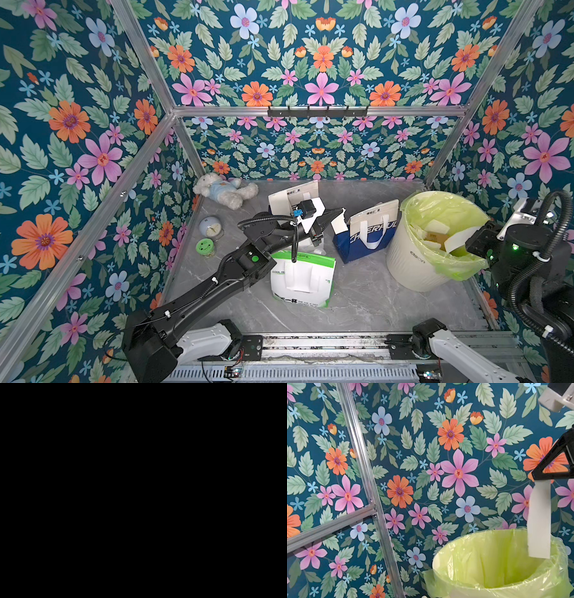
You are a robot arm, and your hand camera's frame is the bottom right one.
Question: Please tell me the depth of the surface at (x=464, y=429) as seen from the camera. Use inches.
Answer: 26.1 in from the camera.

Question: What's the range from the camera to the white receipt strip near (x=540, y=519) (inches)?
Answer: It's 13.4 in away.

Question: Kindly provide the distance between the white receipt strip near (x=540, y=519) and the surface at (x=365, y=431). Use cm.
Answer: Looks like 70.0 cm.

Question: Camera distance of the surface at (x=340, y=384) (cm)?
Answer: 80.5 cm, roughly.

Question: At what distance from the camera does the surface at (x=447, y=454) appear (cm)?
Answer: Close to 70.1 cm.

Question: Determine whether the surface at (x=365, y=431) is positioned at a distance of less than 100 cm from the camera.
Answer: yes

